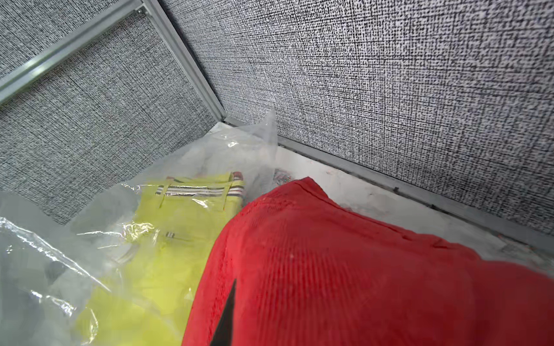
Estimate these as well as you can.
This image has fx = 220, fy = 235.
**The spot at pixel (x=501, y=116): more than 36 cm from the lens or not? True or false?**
false

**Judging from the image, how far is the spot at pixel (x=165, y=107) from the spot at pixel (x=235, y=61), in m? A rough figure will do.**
0.34 m

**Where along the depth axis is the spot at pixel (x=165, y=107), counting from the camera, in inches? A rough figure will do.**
27 in

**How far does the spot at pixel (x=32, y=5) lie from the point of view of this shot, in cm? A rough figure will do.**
44 cm

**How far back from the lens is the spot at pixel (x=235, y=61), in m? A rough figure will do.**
0.50 m

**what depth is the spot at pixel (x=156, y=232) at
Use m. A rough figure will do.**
0.40 m

